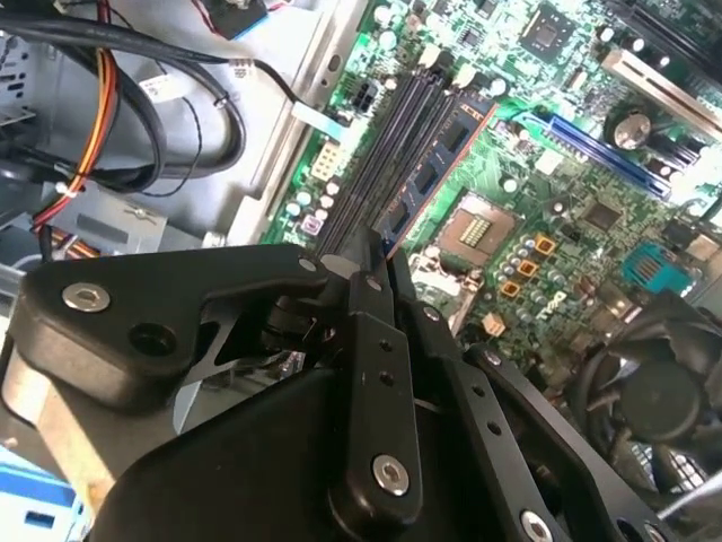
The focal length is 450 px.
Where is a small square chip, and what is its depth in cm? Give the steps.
Pixel: (545, 36)
Edge pixels: (530, 22), (564, 44)
Apparent size = √((564 − 530)² + (44 − 22)²) = 40 px
True size ≈ 2.2 cm
Distance = focal length × true size ÷ apparent size = 450 × 2.2 ÷ 40 = 24.8 cm
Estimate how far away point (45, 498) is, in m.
0.171
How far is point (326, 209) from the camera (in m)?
0.269
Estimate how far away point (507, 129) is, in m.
0.255
